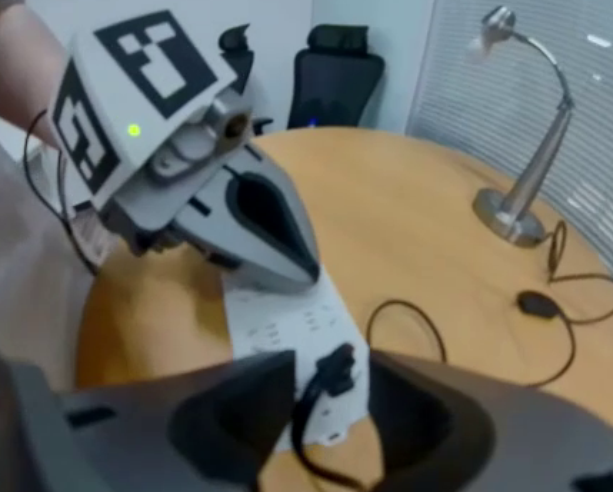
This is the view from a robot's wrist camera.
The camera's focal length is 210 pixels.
The point at x=207, y=199 — depth (inches)? A rough figure will do. Just the number.
5

What margin of depth does the point at x=282, y=328 have over the point at x=245, y=230 (inches)? A rough figure will do. Just the number.
1

Check whether the point at x=250, y=348 lies at a greater depth than the point at x=140, y=332.
no

Of the point at x=235, y=325 and the point at x=510, y=188, which has the smaller depth?
point at x=235, y=325

